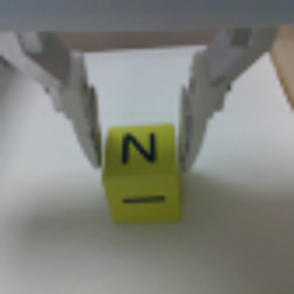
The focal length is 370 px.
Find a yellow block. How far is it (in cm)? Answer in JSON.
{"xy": [141, 169], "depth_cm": 16.2}
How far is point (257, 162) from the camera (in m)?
0.208
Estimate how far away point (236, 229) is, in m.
0.179
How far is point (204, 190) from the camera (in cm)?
19.7
